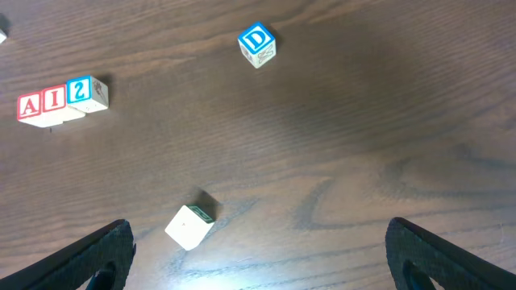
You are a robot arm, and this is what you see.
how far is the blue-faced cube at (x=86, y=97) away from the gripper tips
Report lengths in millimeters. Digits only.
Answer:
277
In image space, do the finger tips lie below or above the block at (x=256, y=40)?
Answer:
below
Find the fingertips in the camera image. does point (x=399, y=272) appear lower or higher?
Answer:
lower
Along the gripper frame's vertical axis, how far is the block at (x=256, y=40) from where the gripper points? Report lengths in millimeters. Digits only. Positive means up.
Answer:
56
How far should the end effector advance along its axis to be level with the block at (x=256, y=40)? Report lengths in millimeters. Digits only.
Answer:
224
